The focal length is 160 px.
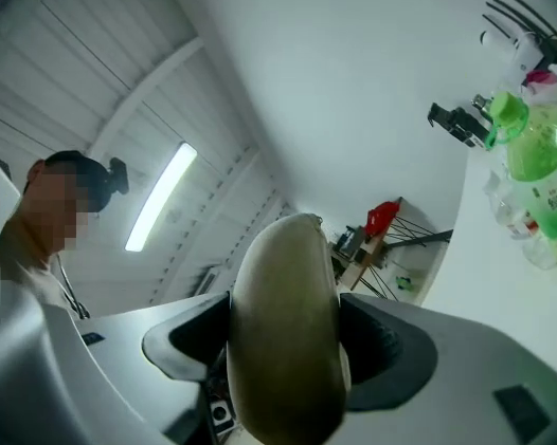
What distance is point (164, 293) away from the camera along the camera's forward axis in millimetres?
2333

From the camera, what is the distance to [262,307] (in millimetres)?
75

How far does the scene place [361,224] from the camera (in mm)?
2698

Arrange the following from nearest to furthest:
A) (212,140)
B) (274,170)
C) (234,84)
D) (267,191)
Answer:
(234,84), (212,140), (274,170), (267,191)

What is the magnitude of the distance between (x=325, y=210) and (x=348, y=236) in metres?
0.775

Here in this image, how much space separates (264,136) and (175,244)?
2085 mm

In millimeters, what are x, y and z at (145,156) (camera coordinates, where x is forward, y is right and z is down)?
(1232, -1304, -632)

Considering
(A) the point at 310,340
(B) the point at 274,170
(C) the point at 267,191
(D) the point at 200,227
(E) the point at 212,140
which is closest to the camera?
(A) the point at 310,340

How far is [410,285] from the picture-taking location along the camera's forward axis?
1.611 metres

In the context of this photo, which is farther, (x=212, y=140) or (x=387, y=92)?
(x=212, y=140)

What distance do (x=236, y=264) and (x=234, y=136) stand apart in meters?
3.335

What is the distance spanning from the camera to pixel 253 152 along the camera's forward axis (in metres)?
2.395

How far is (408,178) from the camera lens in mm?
1058

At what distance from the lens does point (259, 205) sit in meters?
3.945

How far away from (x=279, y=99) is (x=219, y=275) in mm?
3460

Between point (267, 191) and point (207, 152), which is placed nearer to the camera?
point (207, 152)

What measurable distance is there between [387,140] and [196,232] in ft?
8.617

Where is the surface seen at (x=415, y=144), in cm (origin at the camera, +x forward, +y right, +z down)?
(76.0, 87.4, -49.5)

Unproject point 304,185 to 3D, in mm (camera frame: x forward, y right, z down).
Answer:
(2795, 467, -665)

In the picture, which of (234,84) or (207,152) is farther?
(207,152)

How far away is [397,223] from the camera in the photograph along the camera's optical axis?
5.453 ft

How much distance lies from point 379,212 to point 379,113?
0.989m

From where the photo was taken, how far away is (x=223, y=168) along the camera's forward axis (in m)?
2.239
